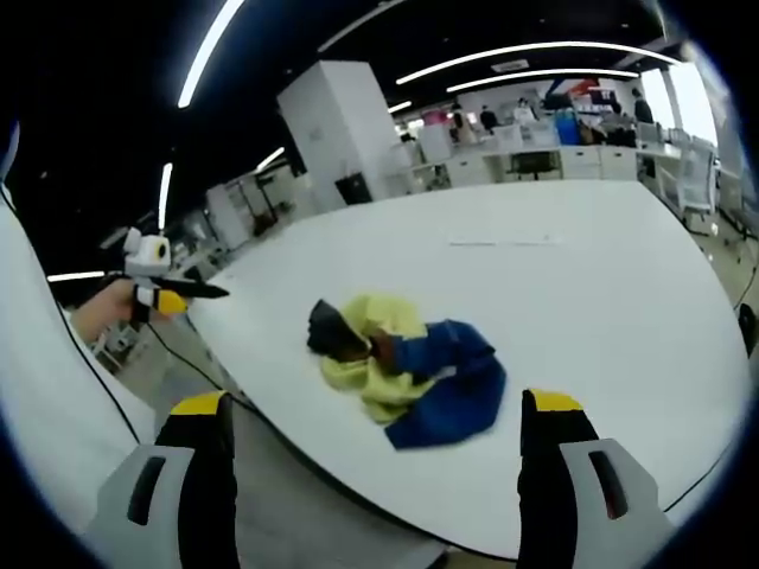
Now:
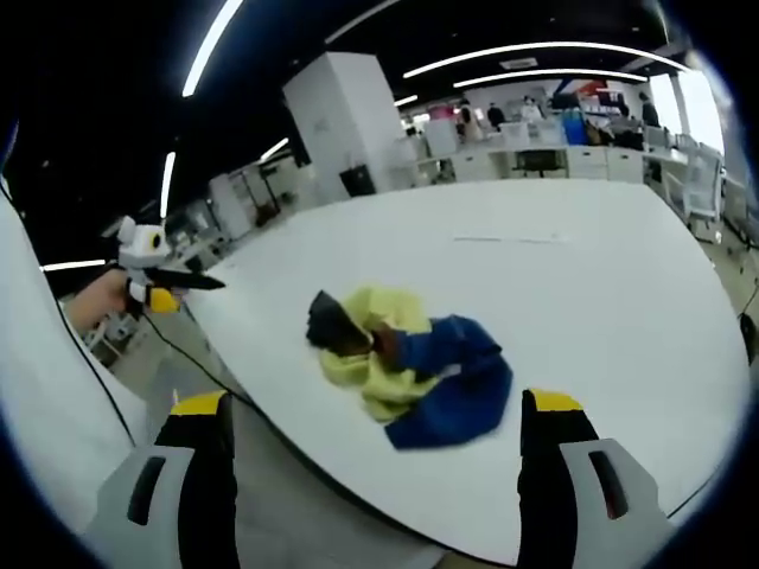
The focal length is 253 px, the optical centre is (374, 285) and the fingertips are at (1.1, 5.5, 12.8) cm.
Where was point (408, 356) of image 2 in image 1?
[405, 360]
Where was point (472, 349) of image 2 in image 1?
[466, 351]
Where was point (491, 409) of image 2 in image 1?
[486, 408]
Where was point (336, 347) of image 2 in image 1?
[335, 354]
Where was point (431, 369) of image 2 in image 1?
[427, 371]
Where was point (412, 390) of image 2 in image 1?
[409, 392]
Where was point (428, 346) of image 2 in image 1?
[424, 350]
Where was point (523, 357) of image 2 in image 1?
[519, 357]
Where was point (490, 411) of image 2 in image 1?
[485, 411]
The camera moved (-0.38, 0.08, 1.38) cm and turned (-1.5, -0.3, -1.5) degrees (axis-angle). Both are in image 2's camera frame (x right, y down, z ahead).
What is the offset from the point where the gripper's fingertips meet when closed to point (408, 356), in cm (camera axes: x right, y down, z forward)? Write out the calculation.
Same point in image 1: (405, 360)
Lens distortion: small
Without the rotation = (405, 360) rotated by (1.5, 0.3, 1.5) degrees = (404, 354)
Disparity in x = 404 − 408 = -4 px, too small to triangulate
Estimated depth ≈ 28.8 cm
Right of the camera ≈ 3.9 cm
Down from the camera ≈ 8.4 cm
From the fingertips = (right, down, depth) − fingertips = (3.9, 8.4, 28.8) − (1.1, 5.5, 12.8) = (2.8, 2.9, 16.0) cm
Between the fingers? no
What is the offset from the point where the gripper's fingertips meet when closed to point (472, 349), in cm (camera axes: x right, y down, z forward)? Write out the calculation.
Same point in image 1: (466, 351)
Lens distortion: small
Without the rotation = (466, 351) rotated by (1.5, 0.3, 1.5) degrees = (465, 346)
Disparity in x = 465 − 472 = -7 px, too small to triangulate
Estimated depth ≈ 29.8 cm
Right of the camera ≈ 12.5 cm
Down from the camera ≈ 8.1 cm
From the fingertips = (right, down, depth) − fingertips = (12.5, 8.1, 29.8) − (1.1, 5.5, 12.8) = (11.4, 2.6, 17.0) cm
Between the fingers? no
